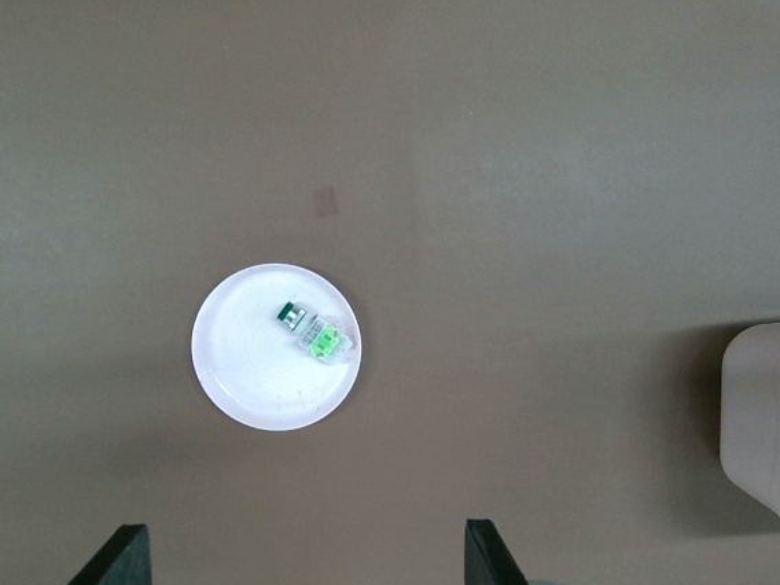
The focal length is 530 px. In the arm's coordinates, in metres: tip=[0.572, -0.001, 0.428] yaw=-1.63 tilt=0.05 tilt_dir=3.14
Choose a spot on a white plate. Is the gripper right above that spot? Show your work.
White plate: at (256, 374)
Spot straight below the gripper: (334, 336)
Gap right in the picture ≈ -0.088 m
Gap up in the picture ≈ -0.044 m
Picture right, in the arm's axes = (cos(yaw), sin(yaw)) = (cos(-1.63), sin(-1.63)) = (-0.059, -0.998)
Picture up, in the arm's axes = (-sin(yaw), cos(yaw)) = (0.998, -0.059)
Move = gap right × picture right + gap up × picture up = -0.088 × (-0.059, -0.998) + (-0.044) × (0.998, -0.059) = (-0.039, 0.090) m
New position = tip + move = (0.572, -0.001) + (-0.039, 0.090) = (0.533, 0.089) m
Length of the move = √((-0.039)² + 0.090²) = 0.098 m
Lined up (within 0.02 m)? 0.098 ≥ 0.02, so no
